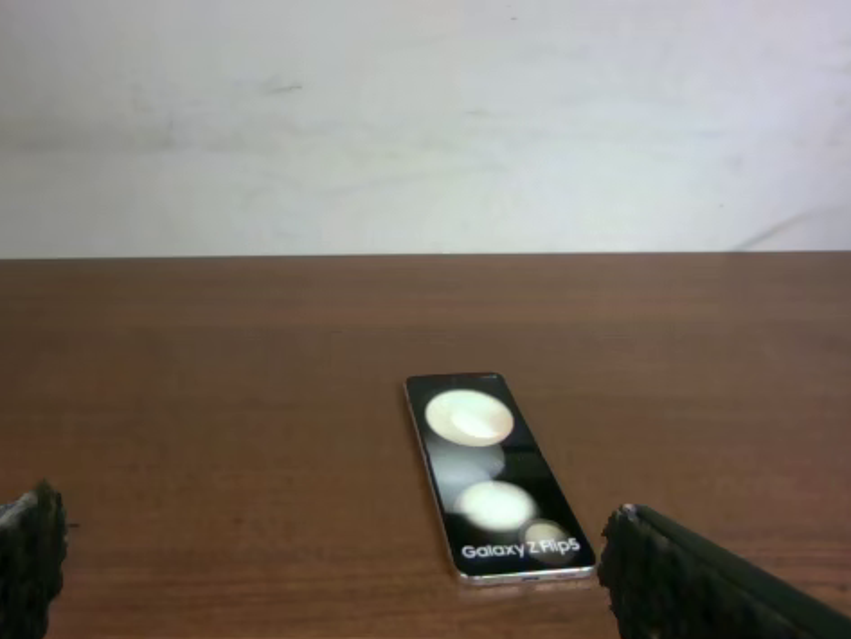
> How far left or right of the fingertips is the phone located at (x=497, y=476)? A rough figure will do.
right: 9 cm
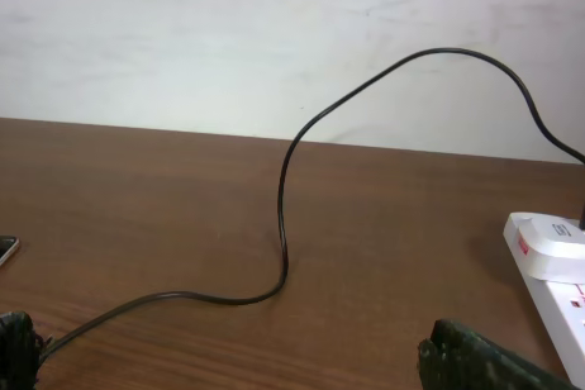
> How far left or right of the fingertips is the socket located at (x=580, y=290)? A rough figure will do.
right: 26 cm
